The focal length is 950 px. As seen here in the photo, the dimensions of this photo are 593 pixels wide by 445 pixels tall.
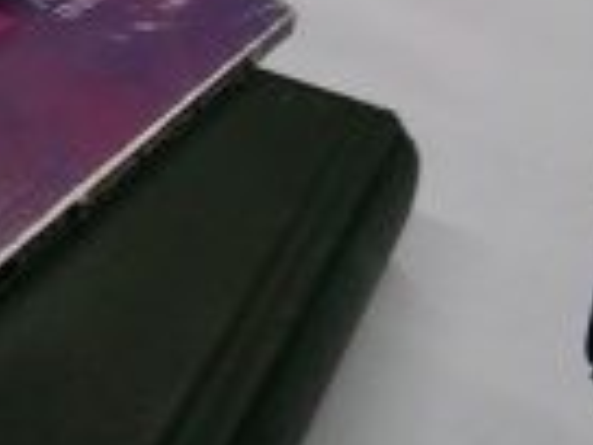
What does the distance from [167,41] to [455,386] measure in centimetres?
8.7

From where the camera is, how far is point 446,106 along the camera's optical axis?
24.5 centimetres

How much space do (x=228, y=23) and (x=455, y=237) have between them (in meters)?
0.070

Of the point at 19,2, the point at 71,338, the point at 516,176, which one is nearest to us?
the point at 71,338

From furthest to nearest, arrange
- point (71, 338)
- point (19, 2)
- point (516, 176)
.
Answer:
point (516, 176) > point (19, 2) > point (71, 338)

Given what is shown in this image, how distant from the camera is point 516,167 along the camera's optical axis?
0.764ft

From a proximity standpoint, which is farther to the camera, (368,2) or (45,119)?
(368,2)

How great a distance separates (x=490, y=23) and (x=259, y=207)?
0.131m

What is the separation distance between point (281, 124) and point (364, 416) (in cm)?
5.7

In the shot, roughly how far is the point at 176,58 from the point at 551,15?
0.446 feet

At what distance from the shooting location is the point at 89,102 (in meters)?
0.168

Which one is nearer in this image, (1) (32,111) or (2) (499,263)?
(1) (32,111)

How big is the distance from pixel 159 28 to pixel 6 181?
1.91 inches

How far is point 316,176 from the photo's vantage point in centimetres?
17.2

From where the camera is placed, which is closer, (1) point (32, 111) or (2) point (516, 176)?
(1) point (32, 111)

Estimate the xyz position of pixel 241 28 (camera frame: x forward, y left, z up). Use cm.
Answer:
(18.6, 1.1, 3.8)

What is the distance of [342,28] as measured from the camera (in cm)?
26.2

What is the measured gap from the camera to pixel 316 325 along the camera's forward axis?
0.515 ft

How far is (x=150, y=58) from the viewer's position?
0.178 metres

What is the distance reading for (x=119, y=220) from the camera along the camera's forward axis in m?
0.160

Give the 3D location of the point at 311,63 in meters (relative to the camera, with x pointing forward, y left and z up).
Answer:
(0.252, -0.003, 0.042)

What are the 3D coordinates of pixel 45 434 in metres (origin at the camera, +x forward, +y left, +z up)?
(0.133, 0.036, -0.030)

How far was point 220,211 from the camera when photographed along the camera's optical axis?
16.4cm
